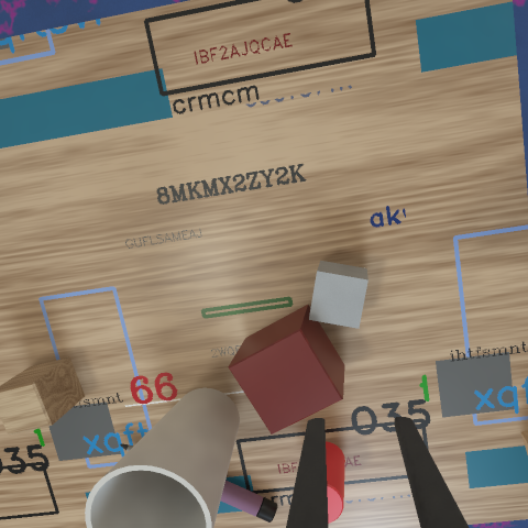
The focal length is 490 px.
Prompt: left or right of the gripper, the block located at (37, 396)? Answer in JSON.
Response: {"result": "left"}

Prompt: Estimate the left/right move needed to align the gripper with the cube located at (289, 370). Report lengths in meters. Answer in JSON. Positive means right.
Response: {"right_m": -0.032}

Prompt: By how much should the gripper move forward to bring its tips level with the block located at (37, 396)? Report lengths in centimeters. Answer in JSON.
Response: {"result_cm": 12.4}

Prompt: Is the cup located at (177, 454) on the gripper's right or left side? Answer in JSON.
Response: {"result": "left"}

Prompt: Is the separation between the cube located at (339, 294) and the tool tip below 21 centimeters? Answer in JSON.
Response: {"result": true}

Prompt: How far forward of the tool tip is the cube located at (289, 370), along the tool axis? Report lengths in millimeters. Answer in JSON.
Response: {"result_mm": 104}

